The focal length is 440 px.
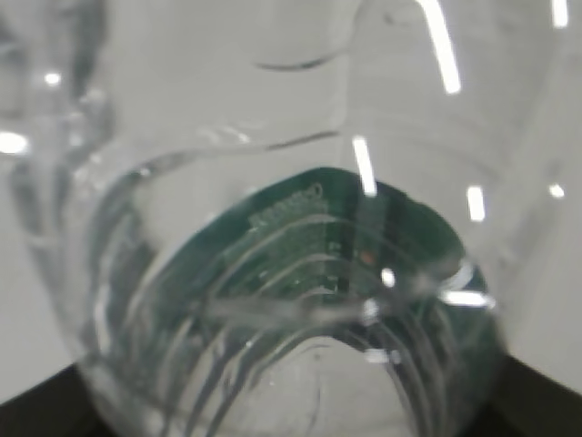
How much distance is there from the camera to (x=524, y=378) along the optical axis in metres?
0.073

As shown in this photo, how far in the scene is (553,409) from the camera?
0.063 metres

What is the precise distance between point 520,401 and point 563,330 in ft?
0.865

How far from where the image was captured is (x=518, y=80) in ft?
1.080

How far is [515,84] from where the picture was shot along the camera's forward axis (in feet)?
1.078

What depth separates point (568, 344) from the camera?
281 mm

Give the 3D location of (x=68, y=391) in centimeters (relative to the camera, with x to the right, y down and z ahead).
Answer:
(-3.5, 3.0, 7.0)

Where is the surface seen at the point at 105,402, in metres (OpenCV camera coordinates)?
(-0.029, 0.031, 0.069)

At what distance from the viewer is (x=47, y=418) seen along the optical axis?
0.206ft

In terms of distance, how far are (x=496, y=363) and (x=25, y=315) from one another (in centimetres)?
36.8

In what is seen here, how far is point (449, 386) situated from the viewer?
79 millimetres

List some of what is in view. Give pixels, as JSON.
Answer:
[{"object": "bottle", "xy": [274, 164]}]

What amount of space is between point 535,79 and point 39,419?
0.362 metres

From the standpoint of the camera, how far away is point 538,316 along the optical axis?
28.6 centimetres
